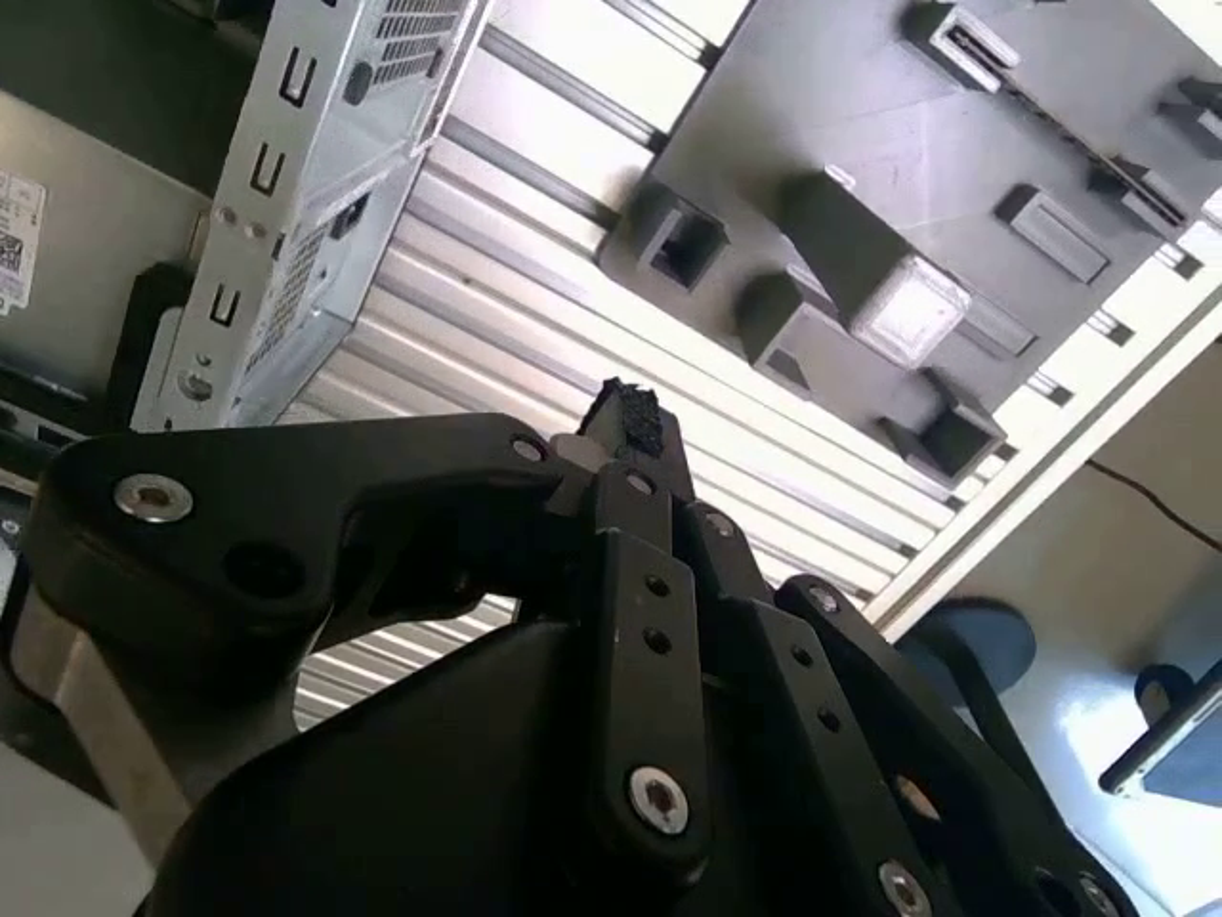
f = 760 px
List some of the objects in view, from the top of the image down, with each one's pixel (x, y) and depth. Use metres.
1. gray fixture board: [800, 86]; 0.311 m
2. silver metal computer case: [264, 151]; 0.170 m
3. gray rectangular block: [1032, 213]; 0.328 m

